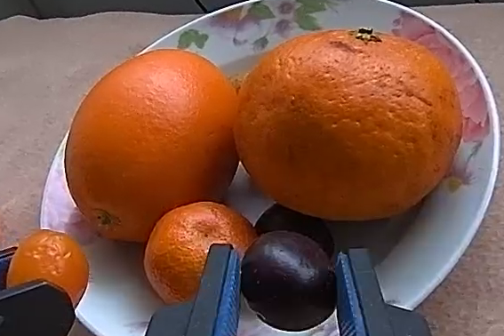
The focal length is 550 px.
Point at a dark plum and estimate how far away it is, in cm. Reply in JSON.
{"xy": [287, 279], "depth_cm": 11.9}
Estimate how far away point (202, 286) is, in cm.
10.2
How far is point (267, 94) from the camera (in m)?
0.160
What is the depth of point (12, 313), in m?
0.121
